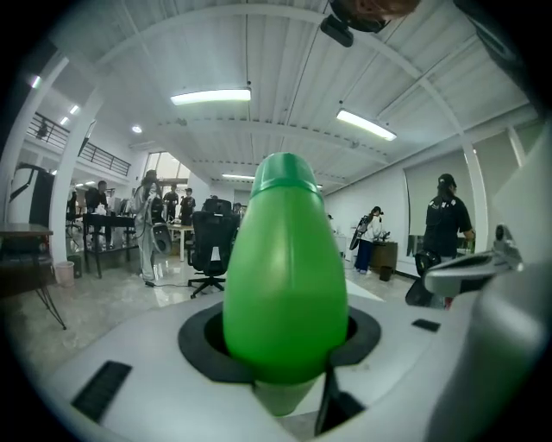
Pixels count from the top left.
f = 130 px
Work out how far pixel (191, 135) is from the camera's viewpoint. Measure in m. Tell me briefly.
2.48 m from the camera.

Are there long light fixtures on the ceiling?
Yes, there are.

How far does the camera sit from the bottle at (285, 276)? Measure in m. Tell me briefly.
Approximately 0.05 m.

Tell me the distance between the camera and pixel (339, 129). Measure in m. Tell me briefly.
Somewhere near 2.11 m.

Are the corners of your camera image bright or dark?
They're dark.

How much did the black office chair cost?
I can't tell from a photo.

